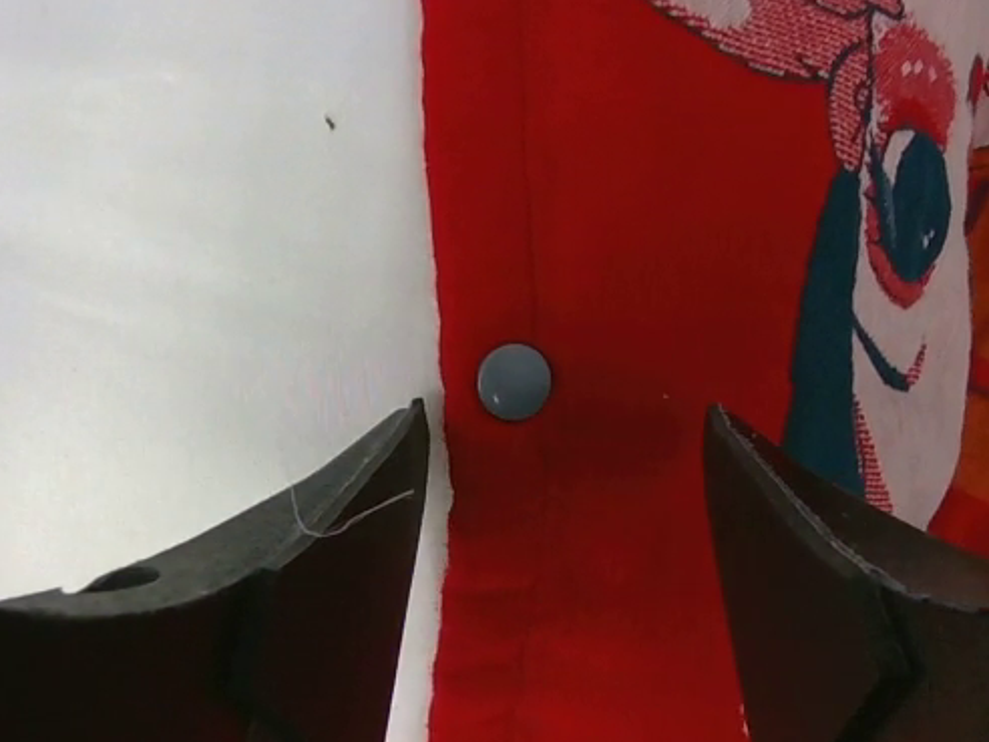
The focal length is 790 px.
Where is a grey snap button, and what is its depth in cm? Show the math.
Location: (515, 381)
Edge pixels: (514, 342), (514, 421)
Size in the image = 421 − 342 = 79 px
Actual size ≈ 1.6 cm
Distance = focal length × actual size / size in the image = 790 × 1.6 / 79 = 16.0 cm
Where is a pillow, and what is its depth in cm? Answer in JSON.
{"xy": [656, 218], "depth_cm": 16.4}
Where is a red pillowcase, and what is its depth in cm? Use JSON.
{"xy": [616, 238], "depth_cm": 16.2}
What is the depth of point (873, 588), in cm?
6.9
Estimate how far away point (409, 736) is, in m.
0.168
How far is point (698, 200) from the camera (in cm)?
16.5
